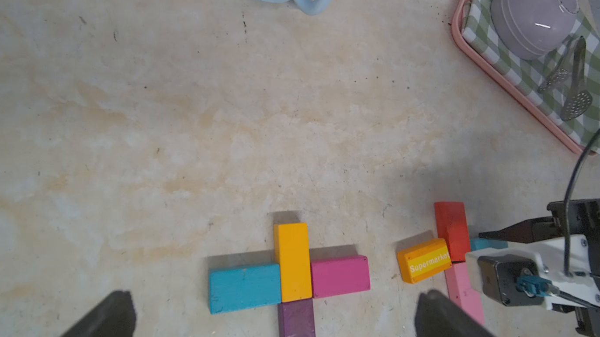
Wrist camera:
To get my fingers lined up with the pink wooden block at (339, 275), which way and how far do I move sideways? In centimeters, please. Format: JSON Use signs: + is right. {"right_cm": 6.9}
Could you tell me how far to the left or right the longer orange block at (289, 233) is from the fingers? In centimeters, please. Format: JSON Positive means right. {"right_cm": 2.3}
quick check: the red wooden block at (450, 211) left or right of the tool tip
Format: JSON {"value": "right"}
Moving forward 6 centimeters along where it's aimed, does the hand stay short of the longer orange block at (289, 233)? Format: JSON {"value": true}
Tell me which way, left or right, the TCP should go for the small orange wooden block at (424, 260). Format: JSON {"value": "right"}
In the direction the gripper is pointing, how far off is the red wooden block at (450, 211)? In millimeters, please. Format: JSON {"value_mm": 190}
